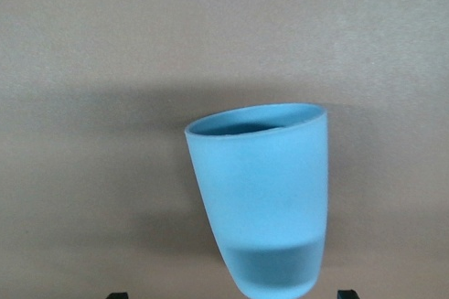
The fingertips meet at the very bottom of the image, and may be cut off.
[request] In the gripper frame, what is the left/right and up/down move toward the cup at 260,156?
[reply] right: 1.2 cm, then up: 6.5 cm
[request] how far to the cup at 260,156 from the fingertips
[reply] 6.7 cm
